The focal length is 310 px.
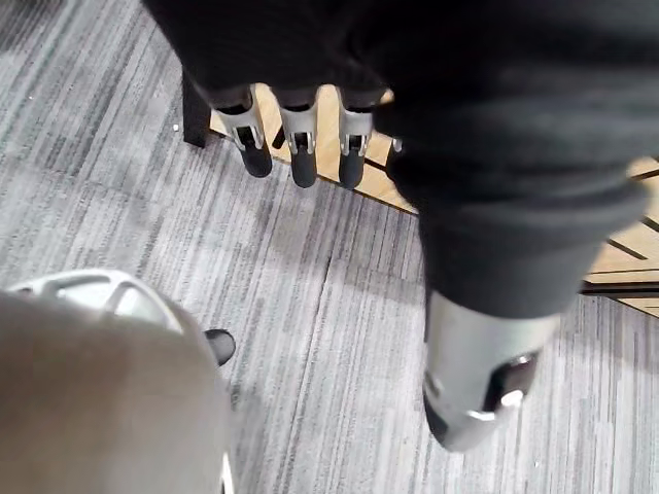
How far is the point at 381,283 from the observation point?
2.230ft

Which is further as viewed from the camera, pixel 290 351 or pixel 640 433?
pixel 640 433

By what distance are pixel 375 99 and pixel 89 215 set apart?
524 millimetres

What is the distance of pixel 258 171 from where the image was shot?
0.176 m

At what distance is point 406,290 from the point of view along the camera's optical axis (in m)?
0.703

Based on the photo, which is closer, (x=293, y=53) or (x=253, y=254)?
(x=293, y=53)

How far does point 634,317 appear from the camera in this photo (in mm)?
1005

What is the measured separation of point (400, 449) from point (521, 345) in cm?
69.3

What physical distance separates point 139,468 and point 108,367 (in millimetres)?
40

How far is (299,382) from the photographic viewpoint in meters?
0.580

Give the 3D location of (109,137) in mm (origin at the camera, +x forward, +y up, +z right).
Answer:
(499, 190, -367)

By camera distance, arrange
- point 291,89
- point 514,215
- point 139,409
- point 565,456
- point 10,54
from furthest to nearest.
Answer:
point 565,456 → point 10,54 → point 139,409 → point 291,89 → point 514,215

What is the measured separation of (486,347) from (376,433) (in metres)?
0.651

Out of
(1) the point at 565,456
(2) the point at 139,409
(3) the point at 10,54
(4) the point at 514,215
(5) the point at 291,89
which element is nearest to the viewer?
(4) the point at 514,215

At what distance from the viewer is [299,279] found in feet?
1.987

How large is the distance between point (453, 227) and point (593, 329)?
1.157m

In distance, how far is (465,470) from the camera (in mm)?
707

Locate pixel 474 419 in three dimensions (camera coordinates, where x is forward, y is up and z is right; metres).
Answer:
(0.087, -0.046, 0.038)

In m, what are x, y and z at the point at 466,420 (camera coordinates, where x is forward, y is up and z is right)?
(0.088, -0.047, 0.037)

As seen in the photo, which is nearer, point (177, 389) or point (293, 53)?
point (293, 53)

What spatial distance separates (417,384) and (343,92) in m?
0.682

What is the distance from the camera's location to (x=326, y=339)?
61.3cm

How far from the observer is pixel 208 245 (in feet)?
1.781
